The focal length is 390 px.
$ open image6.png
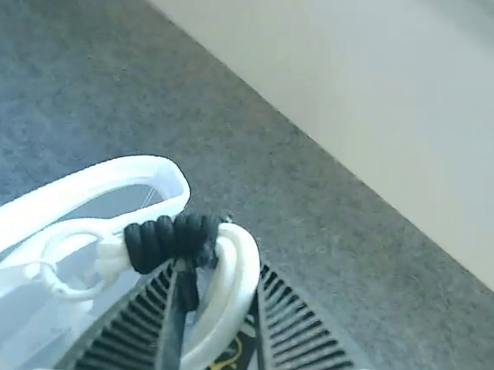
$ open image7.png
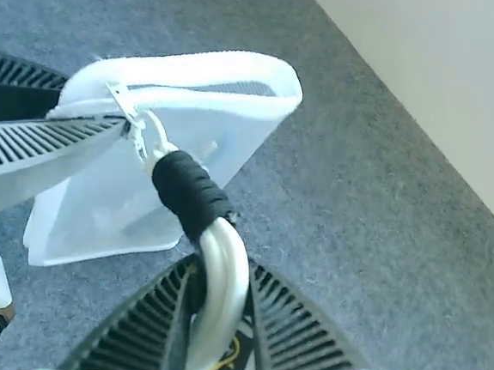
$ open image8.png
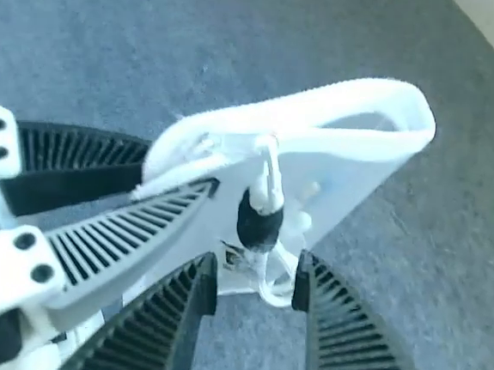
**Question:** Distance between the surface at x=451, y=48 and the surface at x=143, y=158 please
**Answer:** 445 millimetres

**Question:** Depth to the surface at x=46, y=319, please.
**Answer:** 110 millimetres

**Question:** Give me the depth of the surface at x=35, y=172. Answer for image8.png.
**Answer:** 137 millimetres

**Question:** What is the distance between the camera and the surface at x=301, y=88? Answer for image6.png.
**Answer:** 480 millimetres

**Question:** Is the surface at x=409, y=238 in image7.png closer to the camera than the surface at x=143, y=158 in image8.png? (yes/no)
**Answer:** No

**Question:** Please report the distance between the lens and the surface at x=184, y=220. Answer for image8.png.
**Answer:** 140 millimetres

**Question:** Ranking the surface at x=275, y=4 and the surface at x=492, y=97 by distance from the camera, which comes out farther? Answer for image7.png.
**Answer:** The surface at x=275, y=4

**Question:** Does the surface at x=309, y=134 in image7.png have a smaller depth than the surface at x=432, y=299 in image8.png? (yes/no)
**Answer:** No

